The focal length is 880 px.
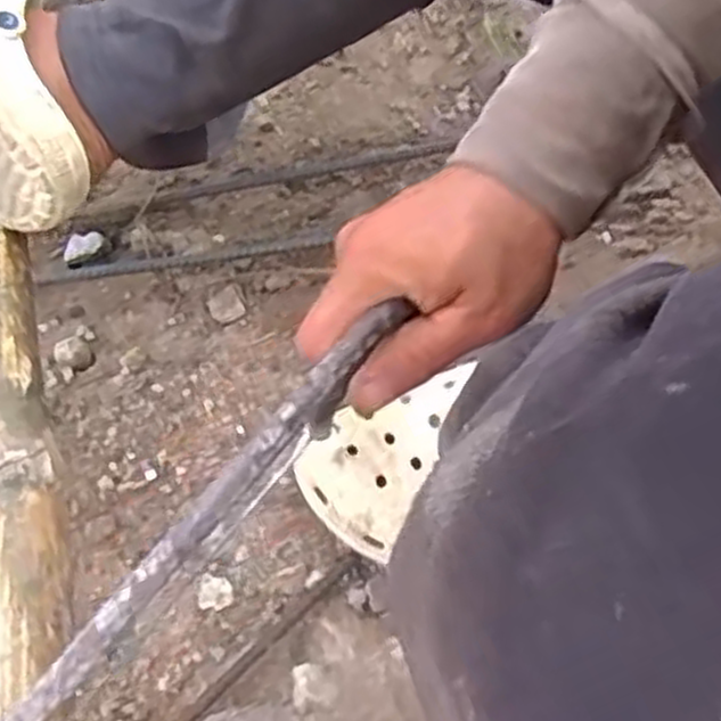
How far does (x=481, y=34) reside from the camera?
2.538 feet

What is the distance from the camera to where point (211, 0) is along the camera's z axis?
0.500 metres

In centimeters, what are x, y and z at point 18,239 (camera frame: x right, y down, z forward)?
(-21.2, -7.5, 52.4)

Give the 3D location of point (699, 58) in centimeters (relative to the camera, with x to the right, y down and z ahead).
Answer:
(13.5, -12.2, 35.6)

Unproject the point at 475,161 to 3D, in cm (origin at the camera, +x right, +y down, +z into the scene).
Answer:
(4.6, -8.2, 35.8)

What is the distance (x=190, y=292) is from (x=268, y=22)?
23.7 centimetres

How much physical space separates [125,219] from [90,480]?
22.0 centimetres

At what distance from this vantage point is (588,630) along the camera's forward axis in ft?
0.424

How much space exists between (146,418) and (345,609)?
0.183m

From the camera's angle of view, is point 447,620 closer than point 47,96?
Yes

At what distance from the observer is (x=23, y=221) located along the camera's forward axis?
19.83 inches

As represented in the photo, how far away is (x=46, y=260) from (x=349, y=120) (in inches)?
10.84

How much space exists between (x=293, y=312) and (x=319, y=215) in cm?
9.7

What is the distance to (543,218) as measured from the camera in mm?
352

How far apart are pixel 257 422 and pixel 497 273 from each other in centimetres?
30.7

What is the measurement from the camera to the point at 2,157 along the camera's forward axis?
471mm

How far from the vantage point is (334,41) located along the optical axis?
56.1 cm

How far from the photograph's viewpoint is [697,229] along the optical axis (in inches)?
27.07

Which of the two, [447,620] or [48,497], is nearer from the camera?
[447,620]

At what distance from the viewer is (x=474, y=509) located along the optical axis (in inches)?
5.95
